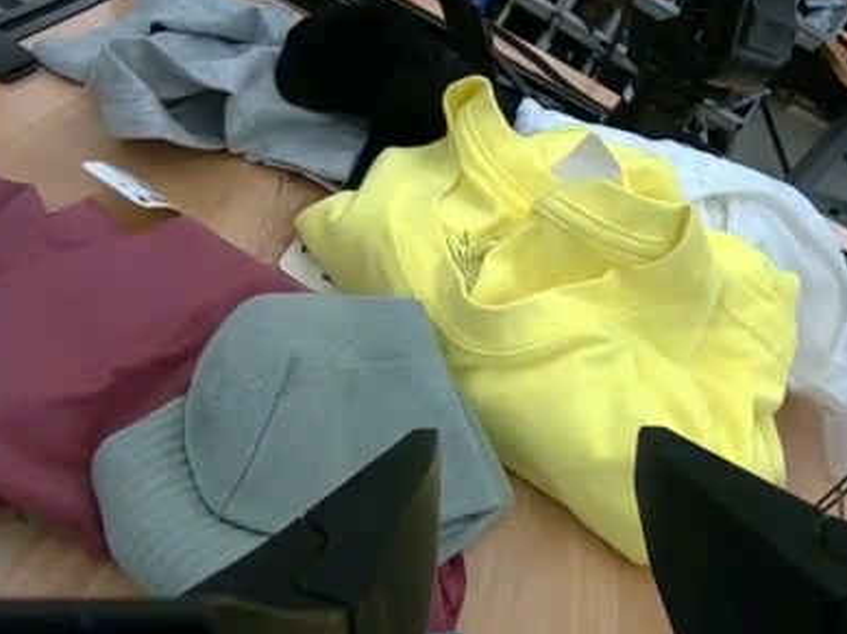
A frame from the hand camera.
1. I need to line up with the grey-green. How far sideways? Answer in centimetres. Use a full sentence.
The lateral move that lines the hand up with the grey-green is 6.6 cm left.
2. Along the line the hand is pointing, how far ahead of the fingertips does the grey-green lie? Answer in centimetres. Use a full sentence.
For the fingertips to be even with the grey-green, the arm must advance 10.1 cm.
